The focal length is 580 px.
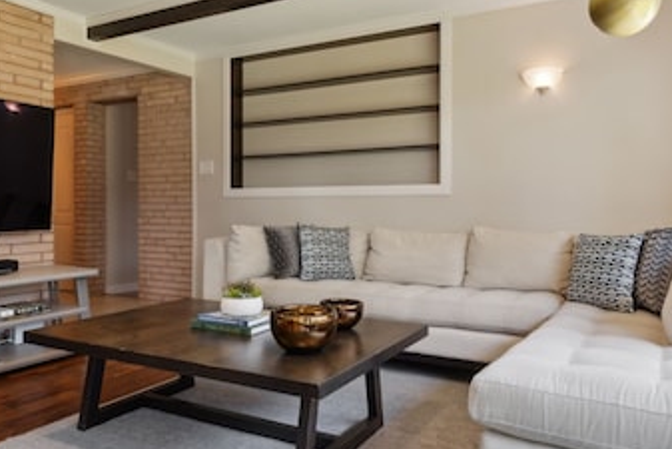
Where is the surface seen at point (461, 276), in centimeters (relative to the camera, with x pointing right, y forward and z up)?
(83, 385, -34)

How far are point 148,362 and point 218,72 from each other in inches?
149

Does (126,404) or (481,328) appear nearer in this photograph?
(126,404)

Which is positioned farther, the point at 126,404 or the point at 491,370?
the point at 126,404

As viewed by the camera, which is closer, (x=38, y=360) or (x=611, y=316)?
(x=611, y=316)

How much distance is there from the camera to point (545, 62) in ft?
12.9

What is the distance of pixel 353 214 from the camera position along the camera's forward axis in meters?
4.68

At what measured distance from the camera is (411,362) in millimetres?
3530

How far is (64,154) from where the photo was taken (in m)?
6.56

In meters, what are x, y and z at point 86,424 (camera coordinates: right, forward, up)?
(-1.06, 2.46, -0.85)

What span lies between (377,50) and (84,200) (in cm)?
364

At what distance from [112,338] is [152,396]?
0.53 m

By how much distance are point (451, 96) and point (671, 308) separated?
237 cm

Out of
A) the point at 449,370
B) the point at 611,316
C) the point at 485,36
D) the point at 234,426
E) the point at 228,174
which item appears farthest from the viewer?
the point at 228,174

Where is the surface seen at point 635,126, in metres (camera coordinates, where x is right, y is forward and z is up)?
(1.90, 3.70, 0.62)

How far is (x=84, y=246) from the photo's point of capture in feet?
20.5

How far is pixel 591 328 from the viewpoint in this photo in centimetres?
253

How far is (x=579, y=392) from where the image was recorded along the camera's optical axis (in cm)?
167

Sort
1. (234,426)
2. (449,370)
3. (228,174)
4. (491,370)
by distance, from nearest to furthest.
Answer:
(491,370)
(234,426)
(449,370)
(228,174)

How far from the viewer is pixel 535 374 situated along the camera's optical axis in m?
1.79

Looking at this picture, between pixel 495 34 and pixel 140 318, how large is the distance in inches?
120

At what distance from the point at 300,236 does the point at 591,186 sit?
1.99 m

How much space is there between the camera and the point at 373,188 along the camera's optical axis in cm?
456
